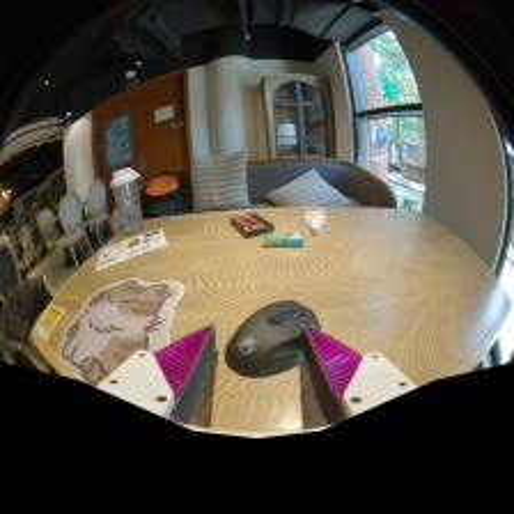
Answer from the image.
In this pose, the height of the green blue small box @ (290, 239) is 0.9 inches.
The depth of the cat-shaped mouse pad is 10.1 inches.
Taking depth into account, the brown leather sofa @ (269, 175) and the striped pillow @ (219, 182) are 15.0 inches apart.
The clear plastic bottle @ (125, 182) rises 8.1 inches from the table.
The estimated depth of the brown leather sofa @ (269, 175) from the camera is 56.3 inches.
